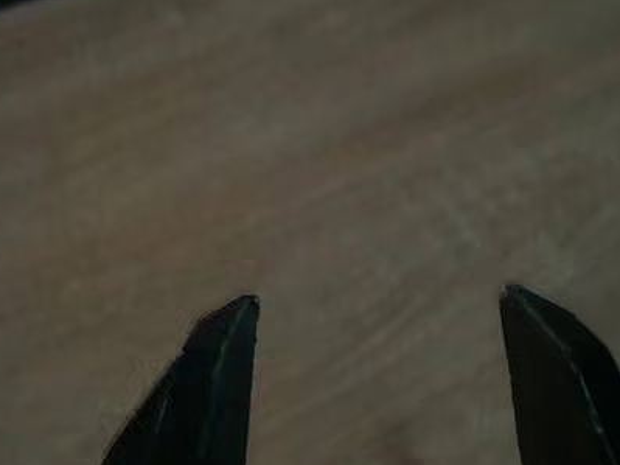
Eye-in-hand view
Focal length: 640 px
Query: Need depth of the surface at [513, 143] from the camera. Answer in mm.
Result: 252 millimeters
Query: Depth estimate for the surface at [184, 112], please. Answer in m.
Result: 0.296 meters
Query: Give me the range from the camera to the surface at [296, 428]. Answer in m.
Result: 0.190 meters
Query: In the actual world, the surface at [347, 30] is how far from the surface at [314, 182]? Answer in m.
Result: 0.106 meters
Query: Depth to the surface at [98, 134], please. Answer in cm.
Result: 29.5 centimeters
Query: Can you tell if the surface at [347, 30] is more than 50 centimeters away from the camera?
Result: no
